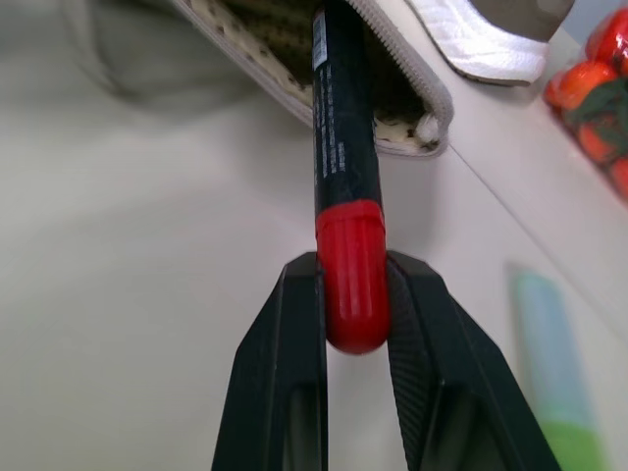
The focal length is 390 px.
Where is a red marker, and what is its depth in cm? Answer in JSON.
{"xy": [349, 216], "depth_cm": 9.3}
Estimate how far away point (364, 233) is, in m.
0.091
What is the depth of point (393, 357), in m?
0.081
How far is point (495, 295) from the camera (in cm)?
19.9
